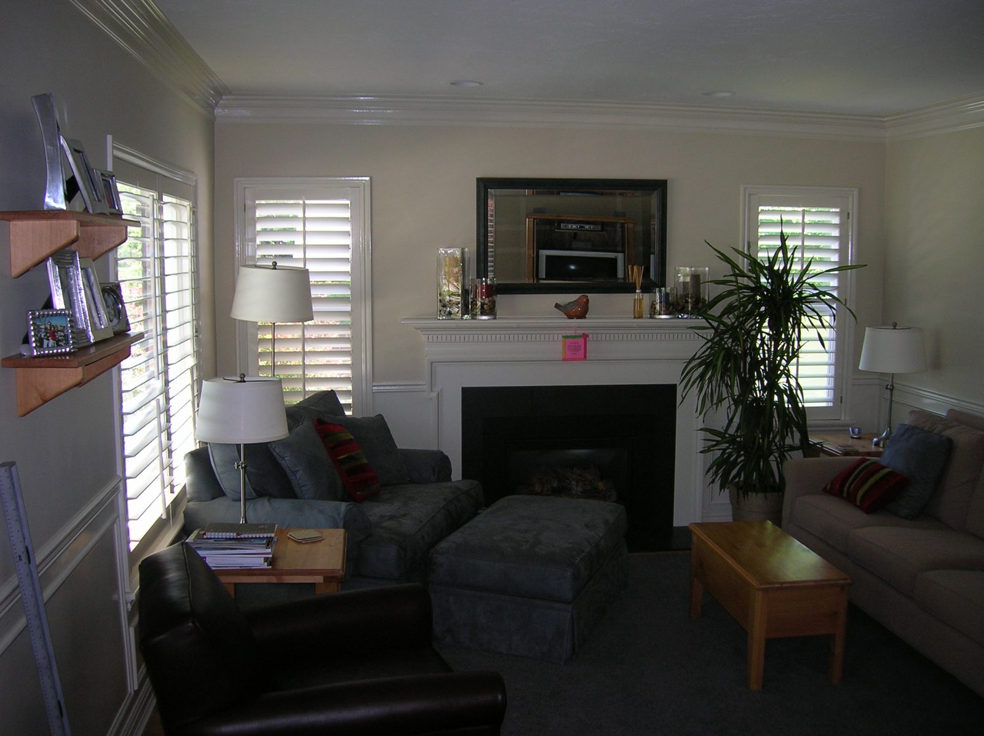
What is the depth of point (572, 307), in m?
5.232
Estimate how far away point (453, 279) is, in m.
5.390
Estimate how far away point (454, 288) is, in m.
5.390
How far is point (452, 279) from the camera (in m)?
5.390
